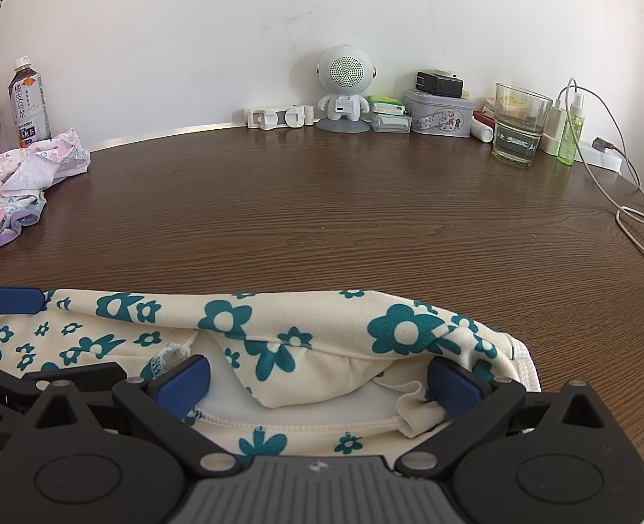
| point column 493, row 348 vs point column 491, row 97 nearer | point column 493, row 348 |
| point column 576, row 317 vs point column 220, row 131 nearer | point column 576, row 317 |
| point column 151, row 374 vs point column 352, row 2 nearer | point column 151, row 374 |
| distance camera to point column 372, row 35 | 19 in |
| Euclidean point column 372, row 35–point column 220, row 131 | 12 in |
| line length point column 576, row 317 to point column 151, row 374 | 10 in |
| Distance (point column 493, row 348, point column 491, row 97) | 24 in |
